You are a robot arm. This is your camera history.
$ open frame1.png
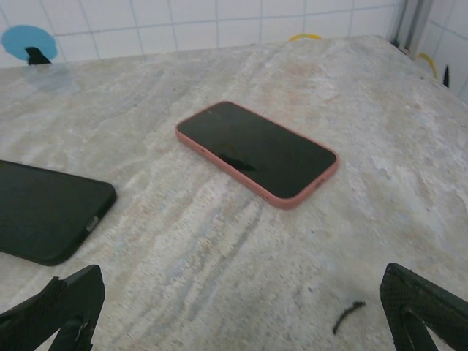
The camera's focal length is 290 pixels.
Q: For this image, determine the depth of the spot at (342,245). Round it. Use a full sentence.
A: The distance between the lens and the spot at (342,245) is 7 in.
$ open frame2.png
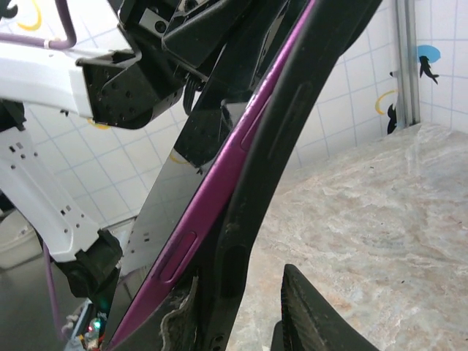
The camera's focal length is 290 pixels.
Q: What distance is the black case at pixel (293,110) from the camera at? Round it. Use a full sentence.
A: The estimated depth of the black case at pixel (293,110) from the camera is 3 in.
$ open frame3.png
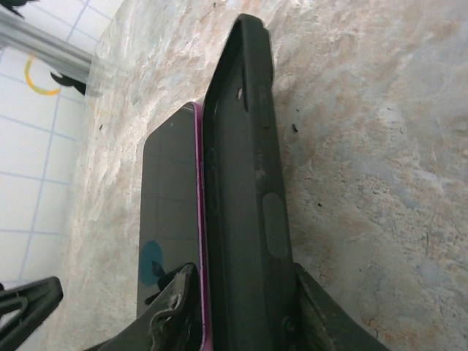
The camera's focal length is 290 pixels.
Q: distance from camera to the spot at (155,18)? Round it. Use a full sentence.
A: The estimated depth of the spot at (155,18) from the camera is 12 in.
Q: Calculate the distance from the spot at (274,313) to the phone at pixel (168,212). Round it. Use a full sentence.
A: The real-world distance between the spot at (274,313) and the phone at pixel (168,212) is approximately 4 in.
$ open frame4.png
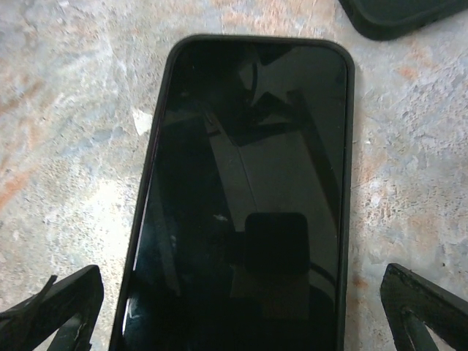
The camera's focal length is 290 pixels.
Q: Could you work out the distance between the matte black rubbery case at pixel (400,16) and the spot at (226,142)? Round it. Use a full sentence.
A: The spot at (226,142) lies at a distance from the matte black rubbery case at pixel (400,16) of about 3 in.
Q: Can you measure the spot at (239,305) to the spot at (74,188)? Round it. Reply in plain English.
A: Straight-line distance, the spot at (239,305) to the spot at (74,188): 3 in.
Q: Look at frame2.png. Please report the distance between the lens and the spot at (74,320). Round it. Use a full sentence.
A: The distance between the camera and the spot at (74,320) comes out to 20 in.
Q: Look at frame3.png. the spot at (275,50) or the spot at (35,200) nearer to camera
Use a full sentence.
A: Of the spot at (275,50) and the spot at (35,200), the one in front from the camera's view is the spot at (275,50).
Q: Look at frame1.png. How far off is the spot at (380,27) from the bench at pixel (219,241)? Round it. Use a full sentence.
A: The straight-line distance between the bench at pixel (219,241) and the spot at (380,27) is 19 in.
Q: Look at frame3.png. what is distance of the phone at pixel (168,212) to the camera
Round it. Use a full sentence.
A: The camera is separated from the phone at pixel (168,212) by 7 in.
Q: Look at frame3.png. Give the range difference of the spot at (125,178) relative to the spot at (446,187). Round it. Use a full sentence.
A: From the viewpoint, the spot at (125,178) is farther than the spot at (446,187) by approximately 7 in.
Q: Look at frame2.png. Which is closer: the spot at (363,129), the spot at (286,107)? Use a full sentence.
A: Between the spot at (363,129) and the spot at (286,107), the lens is nearest to the spot at (286,107).
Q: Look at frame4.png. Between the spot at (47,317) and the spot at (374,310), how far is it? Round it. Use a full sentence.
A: Between the spot at (374,310) and the spot at (47,317), the distance is 4 in.
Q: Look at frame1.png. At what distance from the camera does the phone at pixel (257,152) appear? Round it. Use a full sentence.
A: Judging by eye, the phone at pixel (257,152) is 10 in from the camera.
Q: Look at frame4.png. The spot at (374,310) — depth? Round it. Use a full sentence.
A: The camera sees the spot at (374,310) at a depth of 4 in.
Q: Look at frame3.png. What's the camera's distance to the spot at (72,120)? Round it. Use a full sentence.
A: The photo places the spot at (72,120) at a depth of 20 in.
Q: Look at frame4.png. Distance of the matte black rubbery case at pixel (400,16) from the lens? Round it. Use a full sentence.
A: The matte black rubbery case at pixel (400,16) has a depth from the camera of 4 in.
